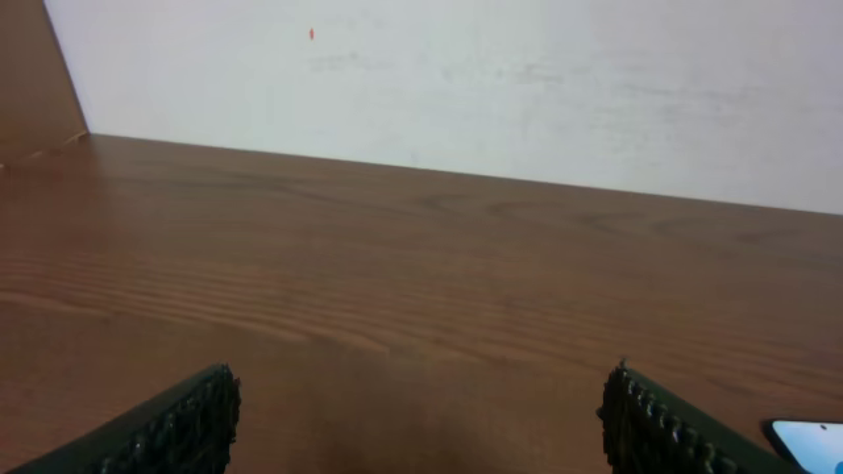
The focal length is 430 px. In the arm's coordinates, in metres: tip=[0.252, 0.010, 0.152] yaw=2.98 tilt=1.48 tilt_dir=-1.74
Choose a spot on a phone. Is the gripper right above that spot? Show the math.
Phone: at (806, 441)
Where the gripper would land: below the image
Gap right in the image ≈ 0.258 m
Gap up in the image ≈ 0.101 m
Image right, in the arm's axes = (cos(yaw), sin(yaw)) = (cos(2.98), sin(2.98)) = (-0.987, 0.161)
Image up, in the arm's axes = (-sin(yaw), cos(yaw)) = (-0.161, -0.987)
Move = gap right × image right + gap up × image up = 0.258 × (-0.987, 0.161) + 0.101 × (-0.161, -0.987) = (-0.271, -0.058) m
Goal = tip + move = (0.252, 0.010) + (-0.271, -0.058) = (-0.019, -0.048) m
Length of the move = √((-0.271)² + (-0.058)²) = 0.277 m
Lined up (within 0.02 m)? 0.277 ≥ 0.02, so no
